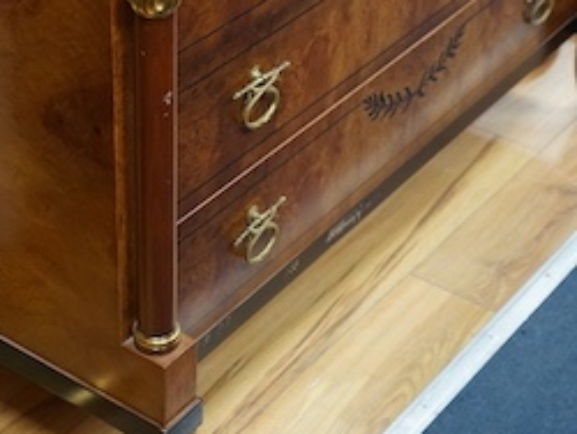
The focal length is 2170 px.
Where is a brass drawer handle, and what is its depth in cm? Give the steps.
Pixel: (259, 95)
Endpoints: (248, 128), (280, 63)
Size in the image = √((280 − 248)² + (128 − 63)²) = 72 px
Physical size ≈ 6.3 cm
Depth = focal length × physical size / size in the image = 2170 × 6.3 / 72 = 189.9 cm
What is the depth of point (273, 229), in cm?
197.5
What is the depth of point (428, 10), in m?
2.107
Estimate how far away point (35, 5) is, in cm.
175.7
